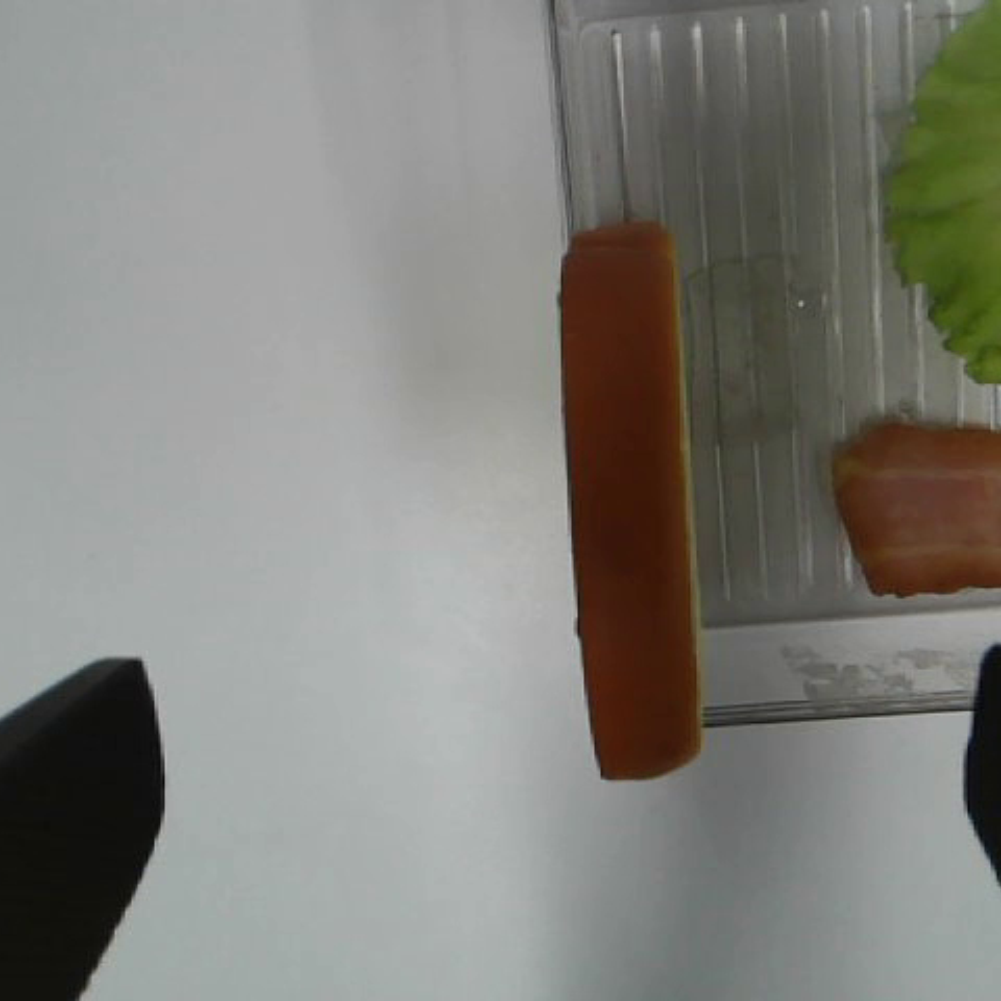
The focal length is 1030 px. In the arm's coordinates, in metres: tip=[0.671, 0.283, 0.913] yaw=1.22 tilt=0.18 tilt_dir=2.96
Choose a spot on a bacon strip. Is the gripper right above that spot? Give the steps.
Bacon strip: at (949, 509)
Where the gripper would land: (566, 603)
Offset right in the image ≈ 0.107 m
Offset up in the image ≈ -0.014 m (as if seen from straight overhead; perspective puts the point's pixel above the landing spot)
Image right, in the arm's axes = (cos(yaw), sin(yaw)) = (cos(1.22), sin(1.22)) = (0.344, 0.939)
Image up, in the arm's axes = (-sin(yaw), cos(yaw)) = (-0.939, 0.344)
Move = offset right × image right + offset up × image up = 0.107 × (0.344, 0.939) + (-0.014) × (-0.939, 0.344) = (0.050, 0.096) m
Goal = tip + move = (0.671, 0.283) + (0.050, 0.096) = (0.721, 0.379) m
Length of the move = √(0.050² + 0.096²) = 0.108 m
Lined up (within 0.02 m)? 0.108 ≥ 0.02, so no
